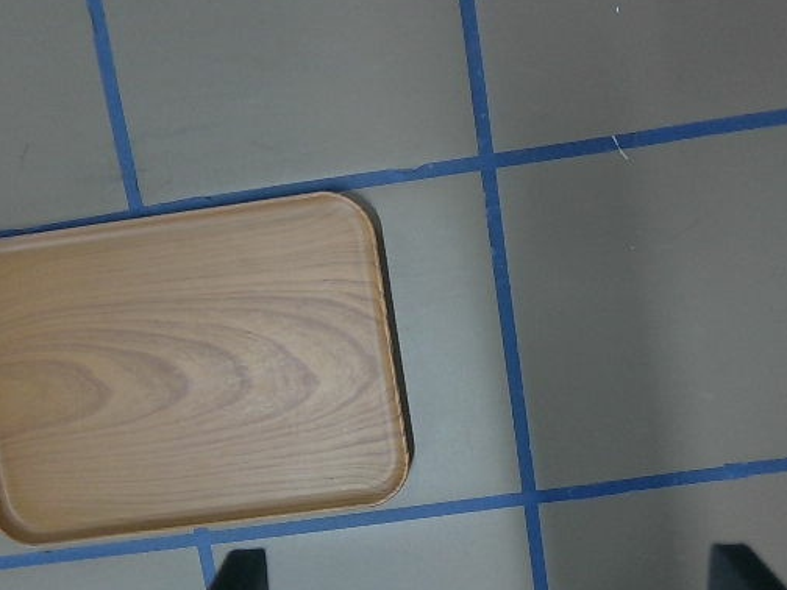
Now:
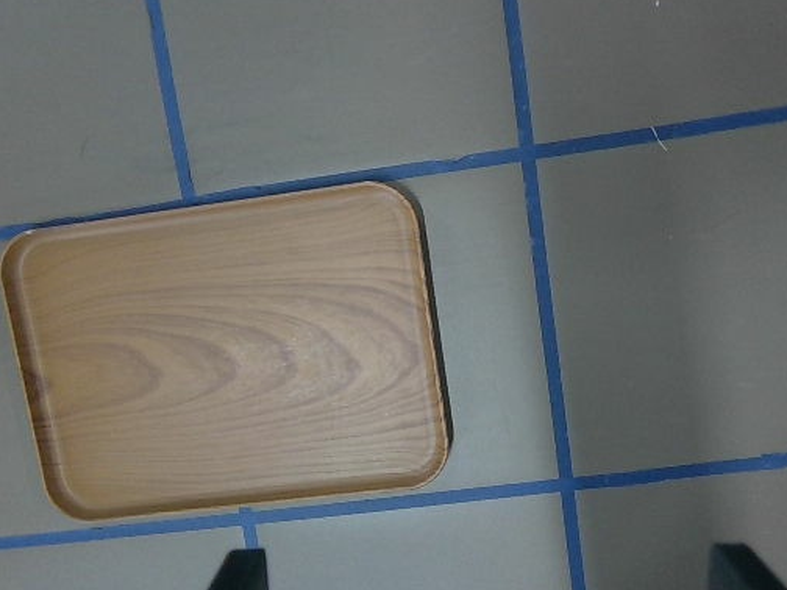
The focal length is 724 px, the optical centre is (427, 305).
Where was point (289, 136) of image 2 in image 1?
[241, 144]
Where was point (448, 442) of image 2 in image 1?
[409, 457]
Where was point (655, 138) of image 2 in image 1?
[615, 146]
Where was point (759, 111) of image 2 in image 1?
[720, 120]
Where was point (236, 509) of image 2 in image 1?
[191, 530]
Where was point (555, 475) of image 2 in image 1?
[517, 488]
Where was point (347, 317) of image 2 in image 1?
[303, 331]
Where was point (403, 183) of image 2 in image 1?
[360, 193]
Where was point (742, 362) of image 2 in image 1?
[704, 373]
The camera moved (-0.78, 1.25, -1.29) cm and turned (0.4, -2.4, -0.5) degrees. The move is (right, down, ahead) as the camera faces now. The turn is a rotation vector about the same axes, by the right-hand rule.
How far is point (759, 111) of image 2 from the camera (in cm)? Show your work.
Same point in image 1: (720, 120)
Lens distortion: small
Corrected for the turn = (720, 120) rotated by (-0.4, 2.4, 0.5) degrees = (757, 125)
Disparity in y = 125 − 111 = 14 px
Pixels from centre = 125 − 305 = -180 px
Depth = (focal length × move down − pixels from centre × move ahead) ÷ disparity = (724 × 1.25 − (-180) × (-1.29)) ÷ 14 = (905 − 232.2) ÷ 14 = 672.8 ÷ 14 = 48.1 cm
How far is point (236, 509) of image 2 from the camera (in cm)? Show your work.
Same point in image 1: (191, 530)
Lens distortion: small
Corrected for the turn = (191, 530) rotated by (-0.4, 2.4, 0.5) degrees = (222, 531)
Disparity in y = 531 − 509 = 22 px
Pixels from centre = 531 − 305 = 226 px
Depth = (focal length × move down − pixels from centre × move ahead) ÷ disparity = (724 × 1.25 − 226 × (-1.29)) ÷ 22 = (905 − (-291.54)) ÷ 22 = 1196.54 ÷ 22 = 54.4 cm
